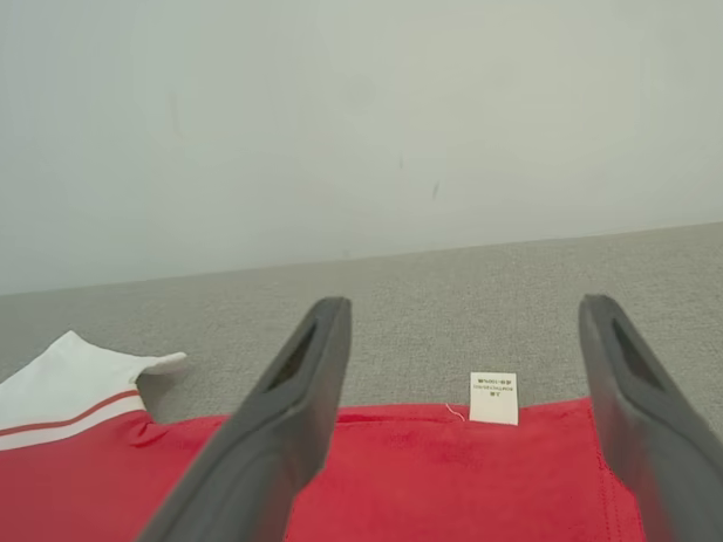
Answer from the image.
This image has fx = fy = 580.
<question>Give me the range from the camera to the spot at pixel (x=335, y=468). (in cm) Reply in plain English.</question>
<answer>Maybe 29.3 cm.</answer>
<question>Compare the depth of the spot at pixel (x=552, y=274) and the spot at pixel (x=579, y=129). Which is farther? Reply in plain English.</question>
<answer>The farther one is the spot at pixel (x=579, y=129).</answer>
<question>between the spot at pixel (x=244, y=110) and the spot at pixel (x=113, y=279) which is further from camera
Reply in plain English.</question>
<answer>That would be the spot at pixel (x=113, y=279).</answer>
